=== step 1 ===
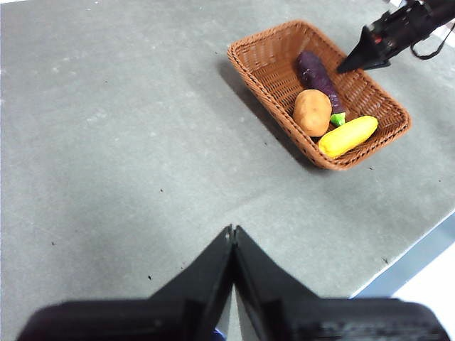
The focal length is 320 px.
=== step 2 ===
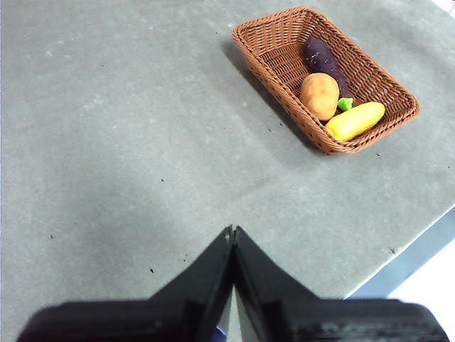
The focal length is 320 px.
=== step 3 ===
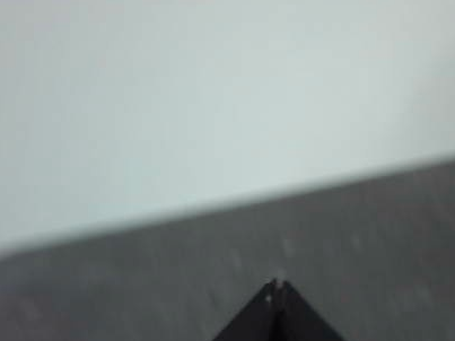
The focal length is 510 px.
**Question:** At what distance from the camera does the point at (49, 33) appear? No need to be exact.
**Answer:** About 73 centimetres

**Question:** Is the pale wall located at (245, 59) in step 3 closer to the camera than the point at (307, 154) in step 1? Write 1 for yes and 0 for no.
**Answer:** 0

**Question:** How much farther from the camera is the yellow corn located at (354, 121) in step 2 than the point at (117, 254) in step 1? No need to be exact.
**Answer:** 8 centimetres

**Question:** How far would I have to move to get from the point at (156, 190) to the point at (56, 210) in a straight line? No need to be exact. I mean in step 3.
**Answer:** About 15 centimetres

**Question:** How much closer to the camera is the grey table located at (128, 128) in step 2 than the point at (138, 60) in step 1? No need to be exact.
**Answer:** 13 centimetres

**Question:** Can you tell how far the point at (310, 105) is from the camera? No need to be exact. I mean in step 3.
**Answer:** About 76 centimetres

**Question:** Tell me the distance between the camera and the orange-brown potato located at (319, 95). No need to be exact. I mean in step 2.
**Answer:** About 48 centimetres

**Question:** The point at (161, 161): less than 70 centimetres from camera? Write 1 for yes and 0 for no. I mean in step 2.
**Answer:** 1

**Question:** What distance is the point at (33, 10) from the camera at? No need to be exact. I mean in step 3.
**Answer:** About 72 centimetres

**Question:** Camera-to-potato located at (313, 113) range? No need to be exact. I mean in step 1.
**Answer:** About 50 centimetres

